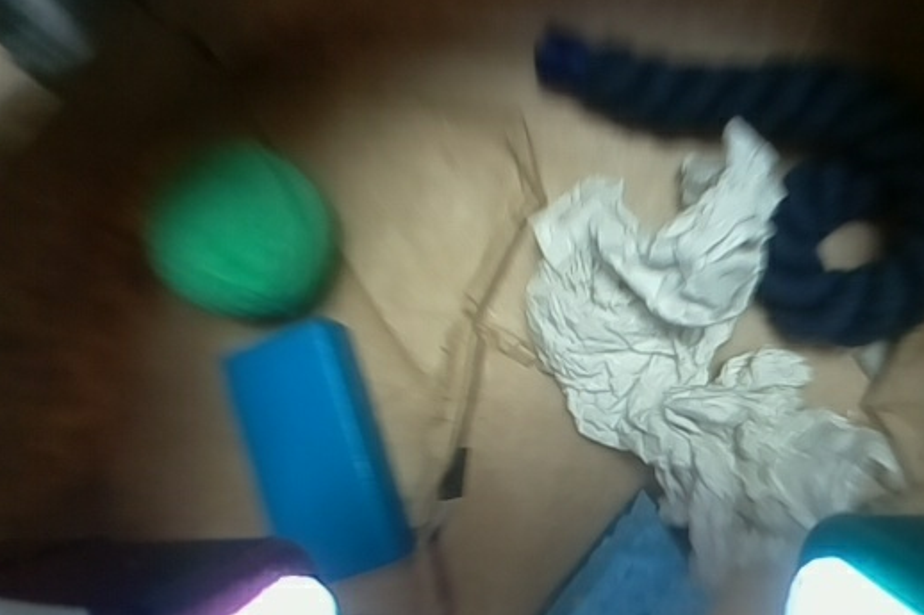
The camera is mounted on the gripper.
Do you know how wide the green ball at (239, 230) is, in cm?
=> 4.0 cm
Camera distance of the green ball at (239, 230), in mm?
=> 125 mm
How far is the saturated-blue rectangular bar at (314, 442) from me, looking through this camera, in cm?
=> 14.0 cm
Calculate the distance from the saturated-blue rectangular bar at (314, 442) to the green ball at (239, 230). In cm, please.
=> 5.1 cm
